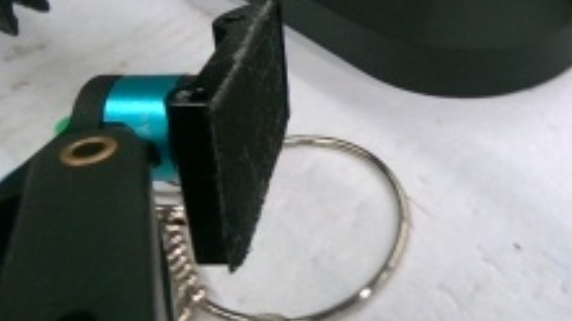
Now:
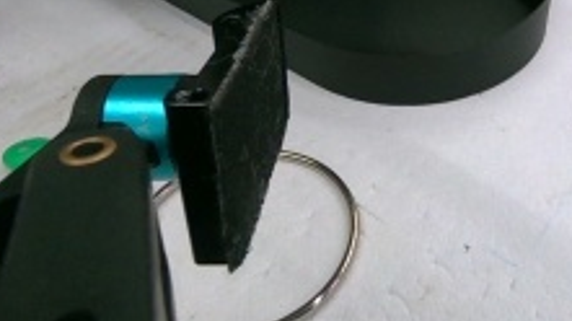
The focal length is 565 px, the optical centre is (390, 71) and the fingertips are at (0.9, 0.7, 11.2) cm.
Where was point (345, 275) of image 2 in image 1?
[393, 268]
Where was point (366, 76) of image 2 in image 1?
[415, 66]
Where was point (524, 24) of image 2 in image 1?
out of view
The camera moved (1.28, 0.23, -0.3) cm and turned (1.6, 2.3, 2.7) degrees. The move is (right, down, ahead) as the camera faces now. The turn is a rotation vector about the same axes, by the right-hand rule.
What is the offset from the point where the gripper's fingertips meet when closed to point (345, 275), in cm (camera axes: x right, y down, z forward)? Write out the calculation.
Match in image 1: (393, 268)
Lens distortion: small
Corrected for the turn = (393, 268) rotated by (-1.6, -2.3, -2.7) degrees = (380, 286)
Shift in x = 380 - 345 = 35 px
Pixels from centre = 380 - 390 = -10 px
Depth = (focal length * move right - pixels from centre * move ahead) / shift = (565 * 1.28 - (-10) * (-0.3)) / 35 = (723.2 - 3) / 35 = 720.2 / 35 = 20.6 cm
Right of the camera = (x - centre x) * depth / focal length = (345 - 390) * 20.6 / 565 = -1.6 cm
Down from the camera = (y - centre y) * depth / focal length = (275 - 71) * 20.6 / 565 = 7.4 cm
Offset = (right, down, depth) - fingertips = (-1.6, 7.4, 20.6) - (0.9, 0.7, 11.2) = (-2.5, 6.7, 9.4) cm
Would closing now pinch that exact spot? no
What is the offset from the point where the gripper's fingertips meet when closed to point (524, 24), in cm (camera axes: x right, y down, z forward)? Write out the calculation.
Match in image 1: out of view, so can't triangulate
Depth by eye ~ 26.3 cm
Right of the camera = (x - centre x) * depth / focal length = (524 - 390) * 26.3 / 565 = 6.2 cm
Down from the camera = (y - centre y) * depth / focal length = (24 - 71) * 26.3 / 565 = -2.2 cm
Offset = (right, down, depth) - fingertips = (6.2, -2.2, 26.3) - (0.9, 0.7, 11.2) = (5.3, -2.9, 15.1) cm
Would closing now pinch that exact spot? no
